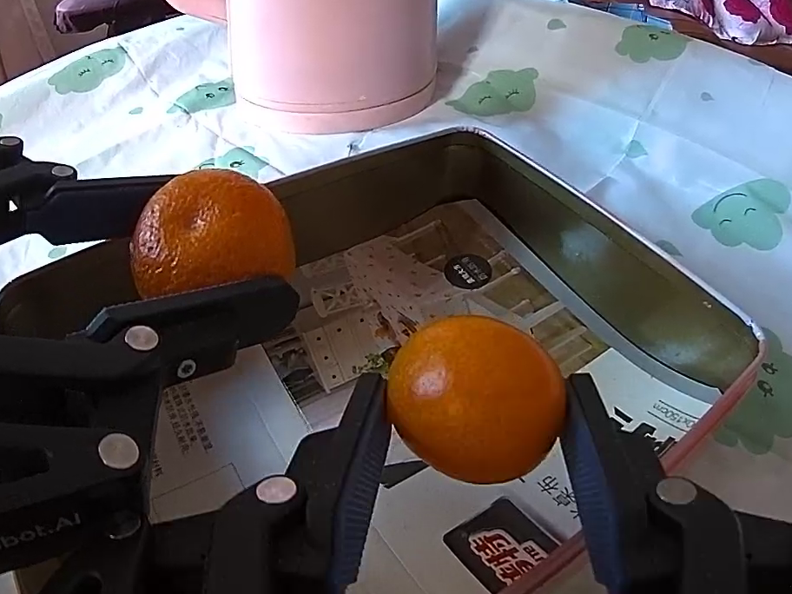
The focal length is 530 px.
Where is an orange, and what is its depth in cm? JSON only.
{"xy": [476, 395], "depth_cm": 10.0}
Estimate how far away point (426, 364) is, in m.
0.106
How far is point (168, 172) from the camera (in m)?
0.255
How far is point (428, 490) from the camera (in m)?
0.142
